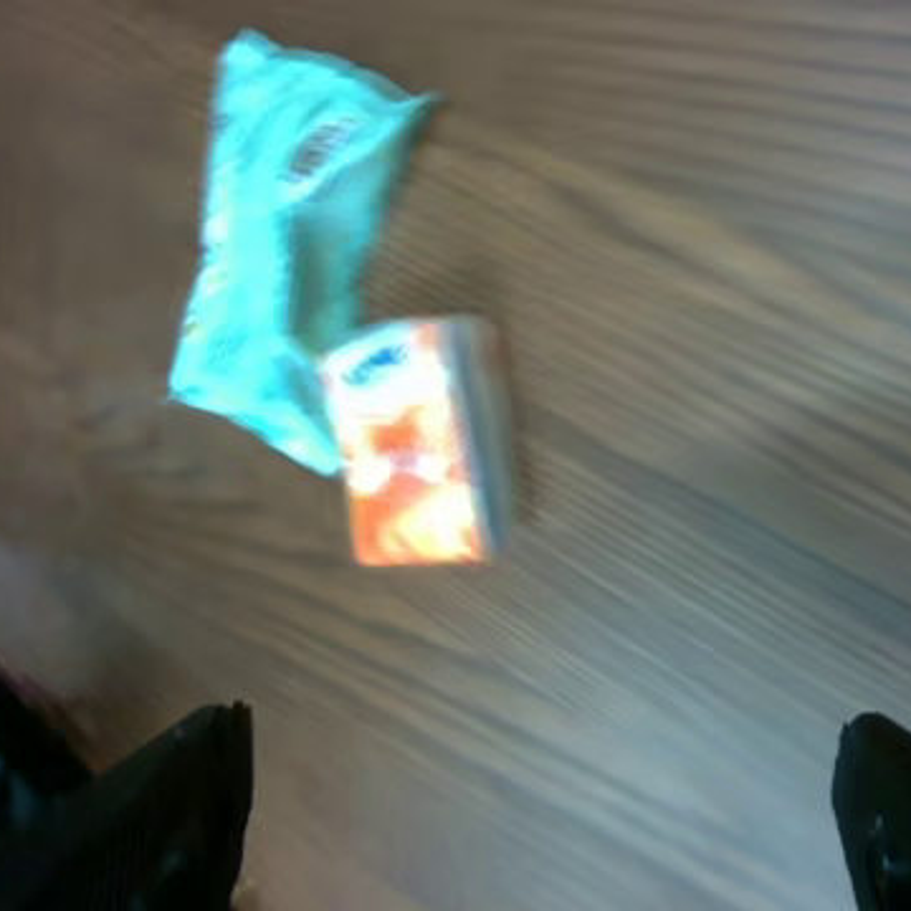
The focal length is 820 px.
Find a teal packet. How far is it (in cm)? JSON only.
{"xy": [317, 125], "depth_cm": 25.3}
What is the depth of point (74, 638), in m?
0.418
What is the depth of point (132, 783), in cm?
7.2
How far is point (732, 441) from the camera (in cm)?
22.9
